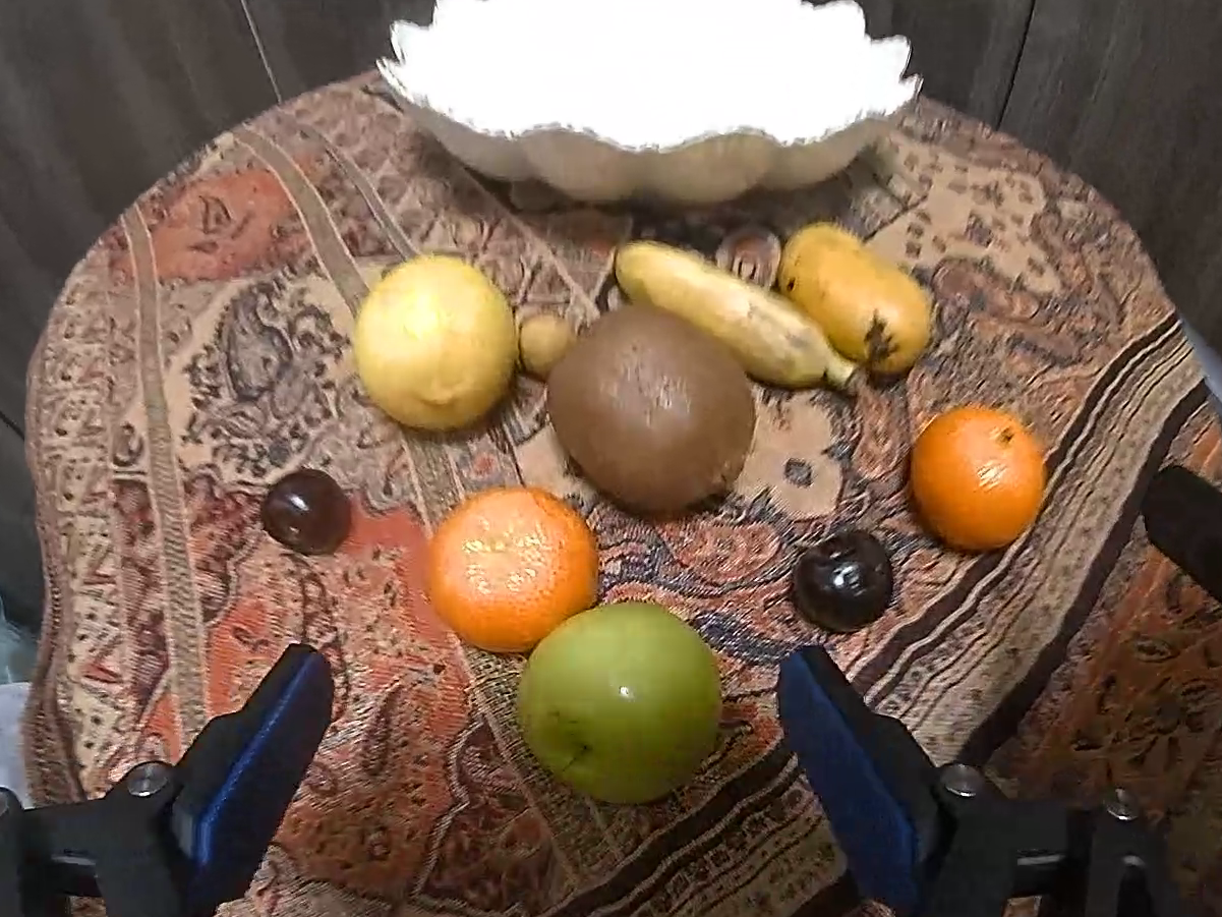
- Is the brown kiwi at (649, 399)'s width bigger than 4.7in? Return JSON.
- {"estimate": false}
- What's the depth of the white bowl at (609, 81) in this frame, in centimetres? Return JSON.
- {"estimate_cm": 33.5}
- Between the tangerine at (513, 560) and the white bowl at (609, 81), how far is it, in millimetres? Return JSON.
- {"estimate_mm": 327}
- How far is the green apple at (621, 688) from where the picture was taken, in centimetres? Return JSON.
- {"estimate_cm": 12.8}
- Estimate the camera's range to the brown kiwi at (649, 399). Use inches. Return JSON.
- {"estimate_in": 6.6}
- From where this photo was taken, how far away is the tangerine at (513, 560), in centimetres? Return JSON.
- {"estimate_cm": 15.6}
